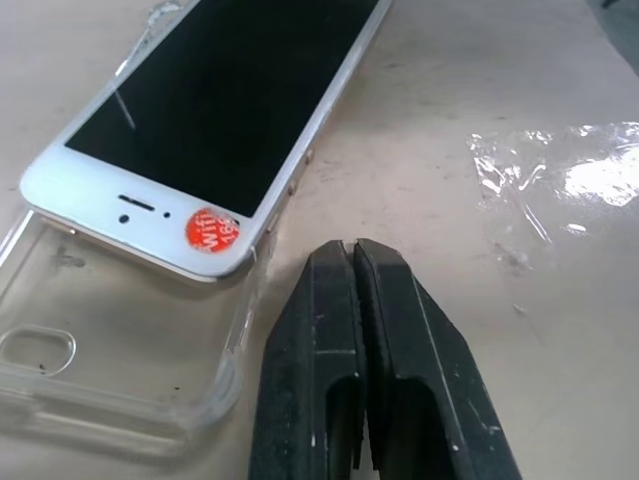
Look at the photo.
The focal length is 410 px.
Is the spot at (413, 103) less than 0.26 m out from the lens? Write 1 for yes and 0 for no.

1

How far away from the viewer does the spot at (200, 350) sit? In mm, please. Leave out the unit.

94

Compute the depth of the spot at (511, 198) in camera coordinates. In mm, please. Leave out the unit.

119

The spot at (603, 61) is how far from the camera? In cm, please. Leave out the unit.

15.1

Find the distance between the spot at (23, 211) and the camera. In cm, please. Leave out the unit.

10.7

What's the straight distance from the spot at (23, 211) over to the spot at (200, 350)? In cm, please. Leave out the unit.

6.2

